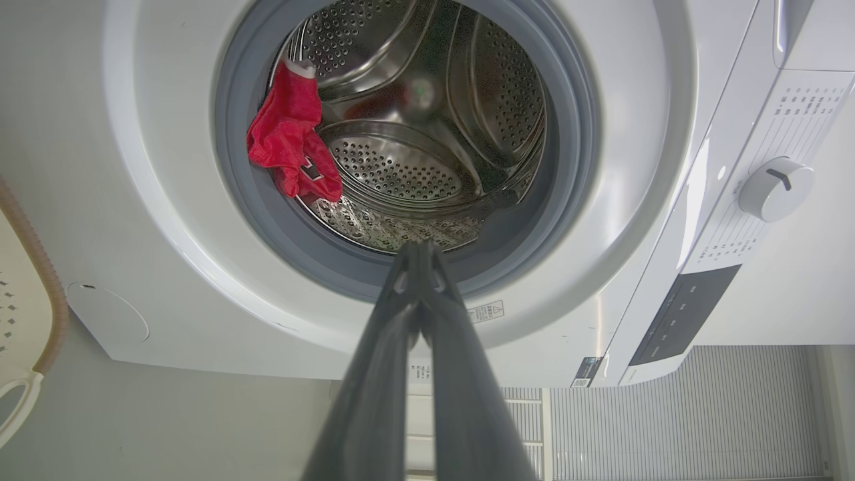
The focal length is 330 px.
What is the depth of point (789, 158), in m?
0.277
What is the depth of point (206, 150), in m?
0.313
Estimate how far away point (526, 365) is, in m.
0.428
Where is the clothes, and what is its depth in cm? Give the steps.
Location: (286, 133)
Endpoints: (273, 77), (301, 197)
Size in the image = sqrt((301 - 273)^2 + (197 - 77)^2) = 123 px
True size: about 14.4 cm
Depth = focal length * true size / size in the image = 330 * 14.4 / 123 = 38.6 cm
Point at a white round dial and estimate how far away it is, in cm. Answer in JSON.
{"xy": [774, 190], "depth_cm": 27.3}
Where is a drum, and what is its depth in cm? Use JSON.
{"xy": [414, 167], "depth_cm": 73.2}
